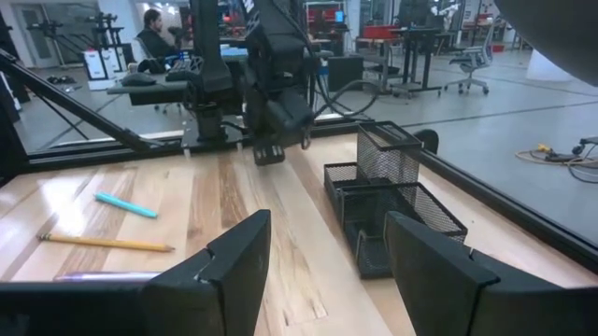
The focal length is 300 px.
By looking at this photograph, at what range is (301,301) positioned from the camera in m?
0.284

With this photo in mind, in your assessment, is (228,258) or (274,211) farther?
(274,211)

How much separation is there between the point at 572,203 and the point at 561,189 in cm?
17.3

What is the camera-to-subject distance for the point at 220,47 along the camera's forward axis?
1.801ft

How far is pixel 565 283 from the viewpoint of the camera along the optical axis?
0.292 metres

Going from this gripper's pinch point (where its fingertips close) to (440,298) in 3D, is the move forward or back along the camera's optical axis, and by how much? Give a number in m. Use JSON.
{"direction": "back", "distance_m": 0.038}

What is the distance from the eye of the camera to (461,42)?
484.8 centimetres

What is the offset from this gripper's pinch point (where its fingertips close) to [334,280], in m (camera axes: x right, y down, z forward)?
(0.024, 0.094, 0.198)

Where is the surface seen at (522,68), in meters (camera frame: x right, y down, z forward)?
(3.561, -1.615, 4.792)

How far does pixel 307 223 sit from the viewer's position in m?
0.397

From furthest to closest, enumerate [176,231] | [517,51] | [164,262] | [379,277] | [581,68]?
[517,51]
[176,231]
[164,262]
[379,277]
[581,68]

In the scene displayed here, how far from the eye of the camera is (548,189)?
82.90 inches

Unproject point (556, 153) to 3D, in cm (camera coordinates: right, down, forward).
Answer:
(223.8, -14.0, 261.6)

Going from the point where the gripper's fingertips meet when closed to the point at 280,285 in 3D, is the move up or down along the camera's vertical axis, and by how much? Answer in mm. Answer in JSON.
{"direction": "down", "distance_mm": 97}

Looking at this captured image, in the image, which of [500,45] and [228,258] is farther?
[500,45]

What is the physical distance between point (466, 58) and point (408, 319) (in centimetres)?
560.5

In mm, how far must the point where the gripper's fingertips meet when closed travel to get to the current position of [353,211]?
283

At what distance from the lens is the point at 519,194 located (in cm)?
207.3

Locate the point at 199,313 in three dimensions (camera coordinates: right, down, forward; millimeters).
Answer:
(-16, 23, 49)

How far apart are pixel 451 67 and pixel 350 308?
5.500 meters

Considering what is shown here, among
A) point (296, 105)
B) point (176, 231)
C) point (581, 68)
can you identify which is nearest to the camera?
point (581, 68)

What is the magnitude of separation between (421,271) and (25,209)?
0.577 m

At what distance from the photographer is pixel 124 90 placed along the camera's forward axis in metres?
1.006

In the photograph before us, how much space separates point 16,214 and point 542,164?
123.56 inches

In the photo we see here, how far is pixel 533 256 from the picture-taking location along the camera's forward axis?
32.6cm

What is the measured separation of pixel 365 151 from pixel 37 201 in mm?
511
